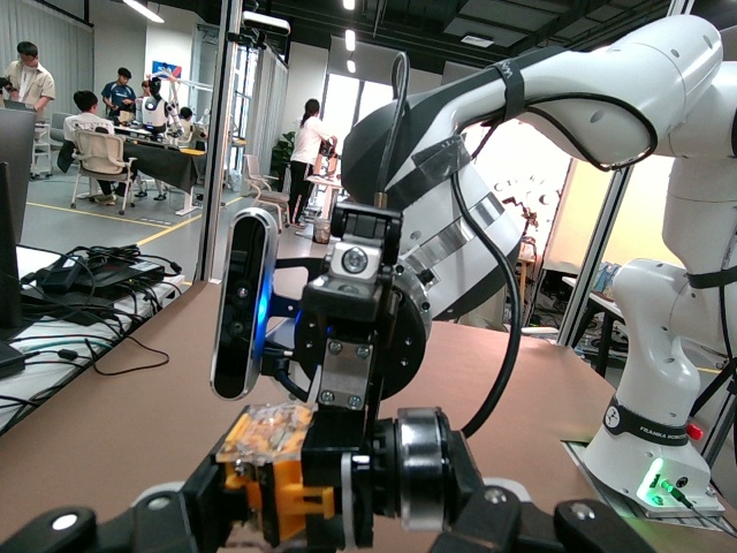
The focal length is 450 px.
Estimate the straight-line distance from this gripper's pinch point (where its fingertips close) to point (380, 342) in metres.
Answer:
0.042

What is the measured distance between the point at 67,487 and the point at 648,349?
89.2 centimetres

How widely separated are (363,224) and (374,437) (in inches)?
3.46

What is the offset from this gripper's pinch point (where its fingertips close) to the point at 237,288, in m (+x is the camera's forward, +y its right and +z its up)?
(0.096, -0.068, 0.058)

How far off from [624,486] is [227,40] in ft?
4.558

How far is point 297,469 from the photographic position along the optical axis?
0.390ft

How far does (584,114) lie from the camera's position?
0.396m

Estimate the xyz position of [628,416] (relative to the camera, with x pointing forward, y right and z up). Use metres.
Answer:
(0.766, 0.443, -0.234)

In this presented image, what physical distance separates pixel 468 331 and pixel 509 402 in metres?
0.444

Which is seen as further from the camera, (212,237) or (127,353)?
(212,237)

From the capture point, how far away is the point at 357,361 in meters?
0.154

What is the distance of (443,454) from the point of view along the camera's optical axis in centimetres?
12.7

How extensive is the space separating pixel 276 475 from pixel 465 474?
52mm

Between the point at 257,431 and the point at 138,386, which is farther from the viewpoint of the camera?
the point at 138,386

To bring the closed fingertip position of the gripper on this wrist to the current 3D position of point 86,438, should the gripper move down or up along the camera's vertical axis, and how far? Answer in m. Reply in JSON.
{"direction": "down", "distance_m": 0.173}

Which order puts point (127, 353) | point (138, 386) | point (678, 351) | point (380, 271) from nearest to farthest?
point (380, 271) → point (678, 351) → point (138, 386) → point (127, 353)

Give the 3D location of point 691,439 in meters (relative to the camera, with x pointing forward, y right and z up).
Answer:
(0.784, 0.567, -0.280)

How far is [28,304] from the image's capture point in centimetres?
100.8

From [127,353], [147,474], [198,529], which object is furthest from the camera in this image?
[127,353]

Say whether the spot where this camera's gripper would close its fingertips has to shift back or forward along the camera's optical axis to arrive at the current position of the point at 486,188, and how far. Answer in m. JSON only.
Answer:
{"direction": "forward", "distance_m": 0.194}

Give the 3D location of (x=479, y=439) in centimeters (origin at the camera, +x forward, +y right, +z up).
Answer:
(86.6, 20.9, -30.7)

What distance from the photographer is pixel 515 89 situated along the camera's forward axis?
1.240 ft

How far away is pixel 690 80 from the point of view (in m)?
0.397

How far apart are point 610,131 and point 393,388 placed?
312 millimetres

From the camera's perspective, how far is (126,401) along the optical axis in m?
0.765

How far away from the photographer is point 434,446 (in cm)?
12.6
